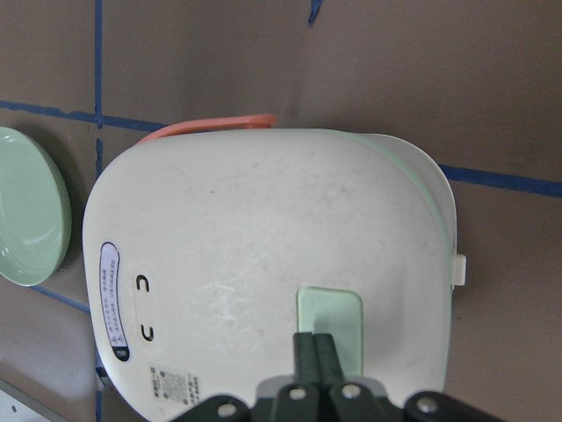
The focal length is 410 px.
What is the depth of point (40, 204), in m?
0.498
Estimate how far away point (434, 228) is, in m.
0.152
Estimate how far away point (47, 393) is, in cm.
58.4
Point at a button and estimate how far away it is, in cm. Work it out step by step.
Pixel: (334, 312)
Edge pixels: (298, 331), (363, 331)
Span in pixels = 363 - 298 = 65 px
Real span ≈ 2.6 cm
Depth = focal length × real span / span in pixels = 410 × 2.6 / 65 = 16.4 cm
